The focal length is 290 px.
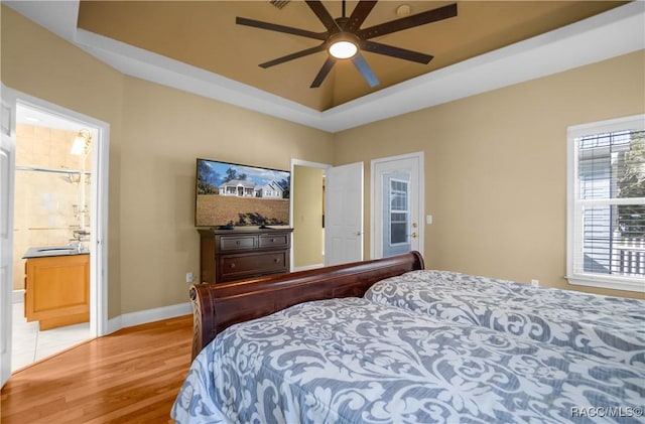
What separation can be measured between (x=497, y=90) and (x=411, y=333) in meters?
3.50

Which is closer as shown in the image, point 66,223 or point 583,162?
point 583,162

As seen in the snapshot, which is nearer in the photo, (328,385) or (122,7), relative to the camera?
(328,385)

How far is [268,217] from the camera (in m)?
4.12

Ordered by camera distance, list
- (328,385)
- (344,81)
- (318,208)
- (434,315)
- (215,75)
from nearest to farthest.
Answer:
(328,385) → (434,315) → (215,75) → (344,81) → (318,208)

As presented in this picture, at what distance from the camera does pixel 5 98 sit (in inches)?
83.7

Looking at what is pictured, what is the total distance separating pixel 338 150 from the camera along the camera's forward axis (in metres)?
5.31

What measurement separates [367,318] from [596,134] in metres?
3.22

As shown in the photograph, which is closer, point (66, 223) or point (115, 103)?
point (115, 103)

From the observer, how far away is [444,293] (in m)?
1.65

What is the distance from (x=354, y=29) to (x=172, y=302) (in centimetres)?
344

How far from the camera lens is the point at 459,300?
154cm

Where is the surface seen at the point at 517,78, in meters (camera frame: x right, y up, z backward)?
(2.16, 1.49, -3.22)

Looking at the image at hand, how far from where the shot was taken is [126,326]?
3.14 meters

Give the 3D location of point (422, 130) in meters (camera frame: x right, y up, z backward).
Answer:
(1.43, 1.17, -4.15)

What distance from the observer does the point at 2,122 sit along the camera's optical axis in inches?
82.0

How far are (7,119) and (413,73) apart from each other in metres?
3.91

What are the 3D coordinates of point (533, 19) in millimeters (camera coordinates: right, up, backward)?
(2016, 1838, -2771)

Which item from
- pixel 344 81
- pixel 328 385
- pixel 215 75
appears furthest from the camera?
pixel 344 81

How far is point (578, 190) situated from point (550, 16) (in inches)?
67.2

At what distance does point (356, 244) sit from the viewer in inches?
184

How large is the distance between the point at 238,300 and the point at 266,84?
3289 millimetres

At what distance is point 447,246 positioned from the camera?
12.7 feet
